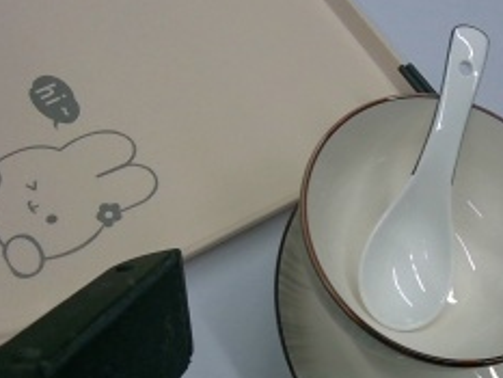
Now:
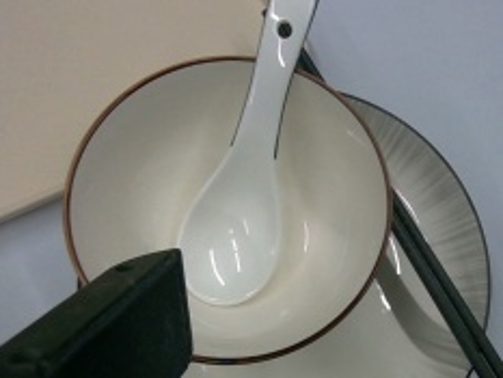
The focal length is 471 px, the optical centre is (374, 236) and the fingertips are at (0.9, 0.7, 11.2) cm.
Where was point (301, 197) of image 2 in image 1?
[468, 224]
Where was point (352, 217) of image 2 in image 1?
out of view
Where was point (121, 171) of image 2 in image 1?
[326, 195]
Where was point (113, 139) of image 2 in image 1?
[327, 162]
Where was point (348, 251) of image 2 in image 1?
out of view
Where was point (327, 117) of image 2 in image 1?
[498, 144]
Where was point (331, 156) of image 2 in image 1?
[501, 181]
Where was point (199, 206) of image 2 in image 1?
[379, 233]
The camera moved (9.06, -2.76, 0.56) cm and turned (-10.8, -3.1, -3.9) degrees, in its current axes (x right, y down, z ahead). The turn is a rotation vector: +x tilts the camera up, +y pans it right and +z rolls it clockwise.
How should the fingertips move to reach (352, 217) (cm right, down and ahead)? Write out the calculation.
Match in image 1: out of view, so can't triangulate
Depth ≈ 20.7 cm
Right of the camera = (x − centre x) × depth / focal length = (352 − 374) × 20.7 / 471 = -1.0 cm
Down from the camera = (y − centre y) × depth / focal length = (217 − 236) × 20.7 / 471 = -0.8 cm
Offset = (right, down, depth) − fingertips = (-1.0, -0.8, 20.7) − (0.9, 0.7, 11.2) = (-1.9, -1.5, 9.5) cm
Between the fingers? no
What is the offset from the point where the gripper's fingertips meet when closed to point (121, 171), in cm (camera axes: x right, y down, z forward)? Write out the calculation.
Match in image 1: (326, 195)
Lens distortion: small
Corrected for the turn = (326, 195) rotated by (10.8, 3.1, 3.9) degrees = (357, 101)
Shift in x = 357 − 121 = 236 px
Pixels from centre = 357 − 374 = -17 px
Depth = (focal length × move right − pixels from centre × move ahead) / shift = (471 × 9.06 − (-17) × 0.56) / 236 = (4267.26 − (-9.52)) / 236 = 4276.78 / 236 = 18.1 cm
Right of the camera = (x − centre x) × depth / focal length = (121 − 374) × 18.1 / 471 = -9.7 cm
Down from the camera = (y − centre y) × depth / focal length = (171 − 236) × 18.1 / 471 = -2.5 cm
Offset = (right, down, depth) − fingertips = (-9.7, -2.5, 18.1) − (0.9, 0.7, 11.2) = (-10.6, -3.2, 6.9) cm
Between the fingers? no
